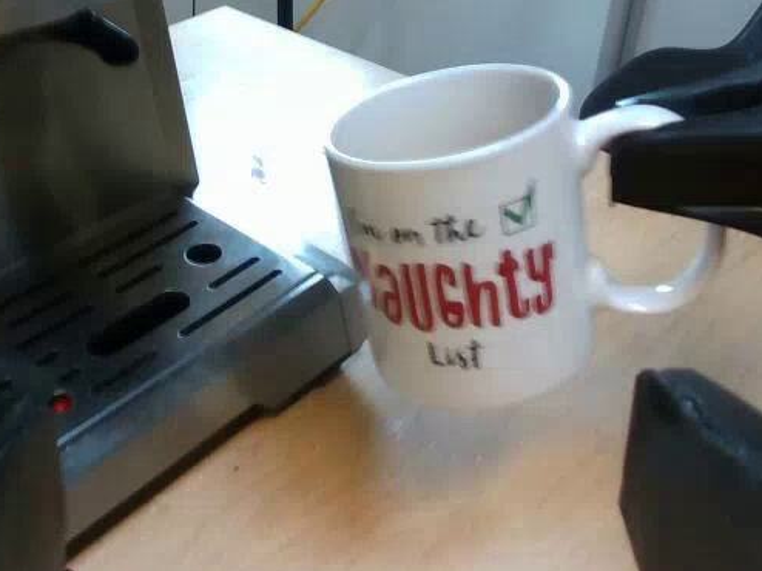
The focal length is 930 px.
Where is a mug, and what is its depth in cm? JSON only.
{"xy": [463, 235], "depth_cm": 27.7}
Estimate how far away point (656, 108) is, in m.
0.29
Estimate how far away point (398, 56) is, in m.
1.56
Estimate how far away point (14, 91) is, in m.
0.42
